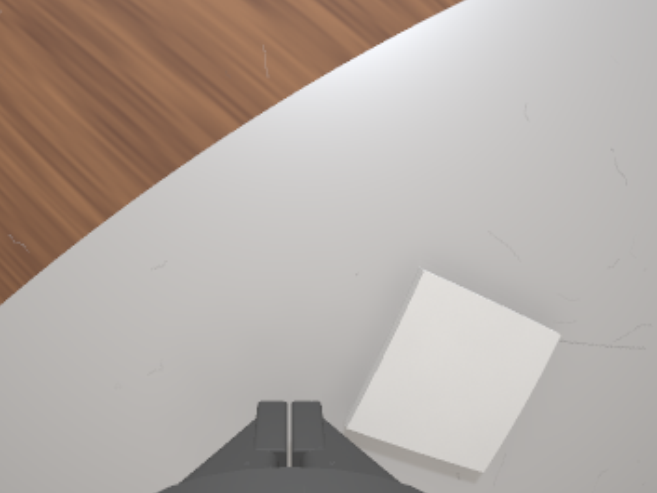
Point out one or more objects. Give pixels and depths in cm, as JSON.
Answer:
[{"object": "tile", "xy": [451, 374], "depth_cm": 13.6}]

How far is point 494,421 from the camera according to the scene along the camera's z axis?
0.139 m

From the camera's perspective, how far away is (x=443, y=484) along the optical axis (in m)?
0.147

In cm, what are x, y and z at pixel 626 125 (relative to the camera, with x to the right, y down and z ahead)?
(10.5, -4.3, 13.7)

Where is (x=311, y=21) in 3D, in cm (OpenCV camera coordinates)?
(-0.4, -6.7, 12.8)

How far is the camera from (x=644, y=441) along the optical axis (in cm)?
15.3

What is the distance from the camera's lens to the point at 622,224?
0.141 metres

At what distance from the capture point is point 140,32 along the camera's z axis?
0.124 m

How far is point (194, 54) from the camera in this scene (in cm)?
12.7

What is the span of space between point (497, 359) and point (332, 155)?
80 mm

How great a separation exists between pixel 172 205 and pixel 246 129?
3.1 centimetres

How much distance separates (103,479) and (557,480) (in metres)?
0.173

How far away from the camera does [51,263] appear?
130mm

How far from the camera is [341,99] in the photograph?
130 millimetres

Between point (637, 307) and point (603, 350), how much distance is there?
0.021m
